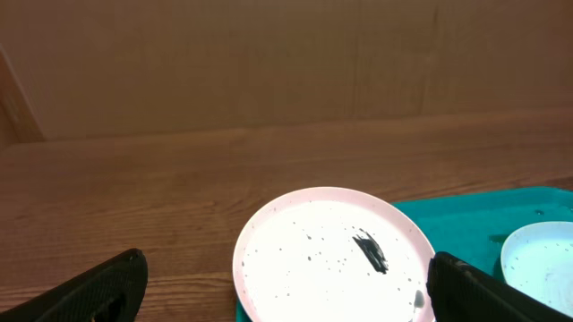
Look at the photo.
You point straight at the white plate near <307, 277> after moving 0.019 m right and 0.141 m down.
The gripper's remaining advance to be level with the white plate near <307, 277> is 0.122 m.
